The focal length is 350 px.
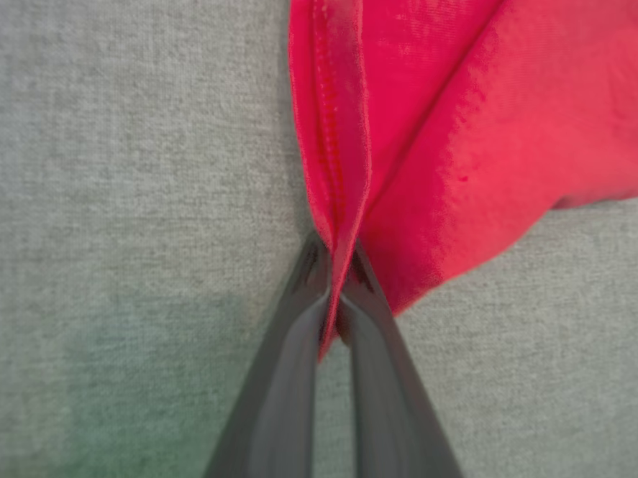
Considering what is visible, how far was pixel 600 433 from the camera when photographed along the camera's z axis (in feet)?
0.414

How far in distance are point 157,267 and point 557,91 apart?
0.128m

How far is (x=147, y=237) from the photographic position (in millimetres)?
85

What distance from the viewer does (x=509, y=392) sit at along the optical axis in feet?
0.374

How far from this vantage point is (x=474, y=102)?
0.097 m

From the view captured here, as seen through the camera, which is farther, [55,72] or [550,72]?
[550,72]

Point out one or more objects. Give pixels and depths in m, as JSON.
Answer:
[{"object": "red hem", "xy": [336, 154], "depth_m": 0.095}]

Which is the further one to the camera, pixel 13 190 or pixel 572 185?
pixel 572 185

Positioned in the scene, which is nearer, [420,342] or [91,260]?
[91,260]

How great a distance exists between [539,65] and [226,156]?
97mm

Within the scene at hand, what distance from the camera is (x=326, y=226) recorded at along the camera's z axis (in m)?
0.093

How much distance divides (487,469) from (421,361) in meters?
0.044

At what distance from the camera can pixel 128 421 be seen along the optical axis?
3.29 inches

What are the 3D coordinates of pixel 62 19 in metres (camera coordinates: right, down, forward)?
(-0.064, -0.055, 0.083)

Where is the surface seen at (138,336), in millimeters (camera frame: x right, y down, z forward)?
(-43, 23, 84)

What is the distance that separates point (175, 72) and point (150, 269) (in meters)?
0.051

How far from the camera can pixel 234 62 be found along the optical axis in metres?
0.094

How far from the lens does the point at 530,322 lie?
0.382ft
